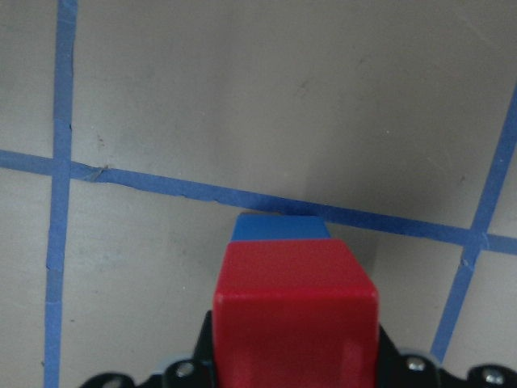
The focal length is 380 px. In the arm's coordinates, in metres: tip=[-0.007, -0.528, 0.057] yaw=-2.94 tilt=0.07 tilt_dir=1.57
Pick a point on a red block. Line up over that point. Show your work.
Red block: pixel (295, 322)
Spot straight below the gripper: (287, 329)
Gap right in the image ≈ 0.000 m
Gap up in the image ≈ 0.024 m
Image right, in the arm's axes = (cos(yaw), sin(yaw)) = (cos(-2.94), sin(-2.94)) = (-0.980, -0.200)
Image up, in the arm's axes = (-sin(yaw), cos(yaw)) = (0.200, -0.980)
Move = gap right × image right + gap up × image up = 0.000 × (-0.980, -0.200) + 0.024 × (0.200, -0.980) = (0.005, -0.024) m
New position = tip + move = (-0.007, -0.528) + (0.005, -0.024) = (-0.002, -0.552) m
Distance to move = √(0.005² + (-0.024)²) = 0.025 m
Lined up before the move (within 0.02 m)? 0.025 ≥ 0.02, so no
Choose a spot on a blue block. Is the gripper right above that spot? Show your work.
Blue block: pixel (252, 226)
Spot straight below the gripper: (287, 329)
Gap right in the image ≈ -0.016 m
Gap up in the image ≈ 0.035 m
Image right, in the arm's axes = (cos(yaw), sin(yaw)) = (cos(-2.94), sin(-2.94)) = (-0.980, -0.200)
Image up, in the arm's axes = (-sin(yaw), cos(yaw)) = (0.200, -0.980)
Move = gap right × image right + gap up × image up = -0.016 × (-0.980, -0.200) + 0.035 × (0.200, -0.980) = (0.023, -0.031) m
New position = tip + move = (-0.007, -0.528) + (0.023, -0.031) = (0.016, -0.559) m
Distance to move = √(0.023² + (-0.031)²) = 0.039 m
Lined up (within 0.02 m)? 0.039 ≥ 0.02, so no
